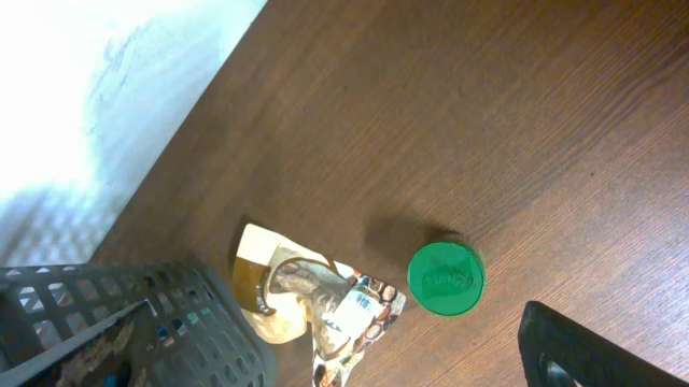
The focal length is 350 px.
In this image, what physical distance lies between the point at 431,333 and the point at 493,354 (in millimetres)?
66

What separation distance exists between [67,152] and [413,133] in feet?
1.417

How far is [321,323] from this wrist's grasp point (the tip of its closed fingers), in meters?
0.313

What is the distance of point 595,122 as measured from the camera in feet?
1.094

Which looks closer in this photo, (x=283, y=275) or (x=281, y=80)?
(x=283, y=275)

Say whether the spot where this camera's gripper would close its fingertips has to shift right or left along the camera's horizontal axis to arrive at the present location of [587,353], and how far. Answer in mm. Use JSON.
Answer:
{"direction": "right", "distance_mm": 49}

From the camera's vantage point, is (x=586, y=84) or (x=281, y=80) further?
(x=281, y=80)

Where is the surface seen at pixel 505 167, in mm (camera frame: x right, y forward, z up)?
(171, 363, 26)

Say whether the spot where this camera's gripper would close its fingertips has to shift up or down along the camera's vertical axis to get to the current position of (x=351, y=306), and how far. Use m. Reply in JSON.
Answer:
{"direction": "down", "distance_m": 0.093}

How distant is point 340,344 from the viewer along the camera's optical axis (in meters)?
0.379

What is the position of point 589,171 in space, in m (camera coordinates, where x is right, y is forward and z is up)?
(0.240, 0.335, 0.020)

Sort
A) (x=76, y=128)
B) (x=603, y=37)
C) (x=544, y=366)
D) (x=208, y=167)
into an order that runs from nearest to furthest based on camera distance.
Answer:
1. (x=544, y=366)
2. (x=603, y=37)
3. (x=76, y=128)
4. (x=208, y=167)

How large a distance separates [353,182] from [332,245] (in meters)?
0.084

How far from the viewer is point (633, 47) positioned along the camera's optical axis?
1.060 ft

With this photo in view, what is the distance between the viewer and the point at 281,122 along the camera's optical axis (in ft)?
1.530

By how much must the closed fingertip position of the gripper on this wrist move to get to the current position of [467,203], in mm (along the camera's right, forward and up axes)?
(136, 282, 23)

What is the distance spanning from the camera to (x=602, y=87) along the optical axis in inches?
13.07

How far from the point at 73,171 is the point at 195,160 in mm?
153

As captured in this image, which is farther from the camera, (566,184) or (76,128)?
(76,128)

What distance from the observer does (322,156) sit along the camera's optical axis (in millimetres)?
443

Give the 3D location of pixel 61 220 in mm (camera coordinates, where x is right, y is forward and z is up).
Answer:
(-414, 512, -42)

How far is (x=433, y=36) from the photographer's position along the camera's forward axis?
39.3 cm

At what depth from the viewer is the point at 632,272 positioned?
321mm

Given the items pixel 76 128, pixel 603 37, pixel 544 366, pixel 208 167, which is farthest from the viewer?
pixel 208 167

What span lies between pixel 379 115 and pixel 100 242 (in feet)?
1.749

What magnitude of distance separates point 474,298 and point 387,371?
0.173m

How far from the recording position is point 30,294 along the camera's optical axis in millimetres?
290
